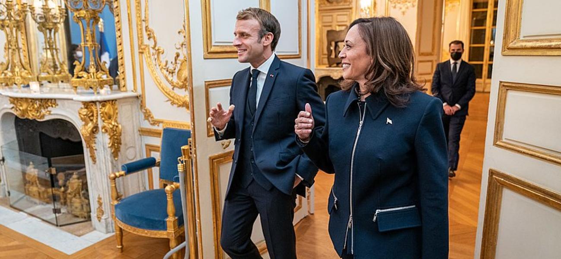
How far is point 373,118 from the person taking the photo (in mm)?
1331

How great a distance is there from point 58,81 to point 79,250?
6.43 ft

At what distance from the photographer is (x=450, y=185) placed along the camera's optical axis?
4496mm

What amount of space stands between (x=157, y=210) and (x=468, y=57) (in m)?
11.5

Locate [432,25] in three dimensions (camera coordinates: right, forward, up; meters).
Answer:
(2.79, 7.27, 1.91)

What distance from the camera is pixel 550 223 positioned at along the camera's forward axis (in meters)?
1.53

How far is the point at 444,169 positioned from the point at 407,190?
0.46 ft

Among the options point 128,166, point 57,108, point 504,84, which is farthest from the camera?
point 57,108

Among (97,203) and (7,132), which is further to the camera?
(7,132)

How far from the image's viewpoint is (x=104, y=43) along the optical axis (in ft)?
12.9

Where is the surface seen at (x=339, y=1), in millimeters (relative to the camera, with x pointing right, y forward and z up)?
(1222, 8148, 2644)

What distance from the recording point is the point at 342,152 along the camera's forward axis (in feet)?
4.54

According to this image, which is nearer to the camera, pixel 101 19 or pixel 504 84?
pixel 504 84

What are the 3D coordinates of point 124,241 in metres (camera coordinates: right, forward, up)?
(-1.31, 3.34, -0.95)

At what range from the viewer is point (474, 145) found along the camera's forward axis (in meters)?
6.56

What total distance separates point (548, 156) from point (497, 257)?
578mm

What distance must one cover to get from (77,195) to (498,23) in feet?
12.4

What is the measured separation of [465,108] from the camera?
15.1ft

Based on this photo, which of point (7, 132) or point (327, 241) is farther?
point (7, 132)

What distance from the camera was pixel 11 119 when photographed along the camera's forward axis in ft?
15.1

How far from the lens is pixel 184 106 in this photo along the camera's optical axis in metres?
3.31

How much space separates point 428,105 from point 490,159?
2.60ft

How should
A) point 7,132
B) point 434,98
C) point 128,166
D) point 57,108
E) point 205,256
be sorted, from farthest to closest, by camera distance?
1. point 7,132
2. point 57,108
3. point 128,166
4. point 205,256
5. point 434,98
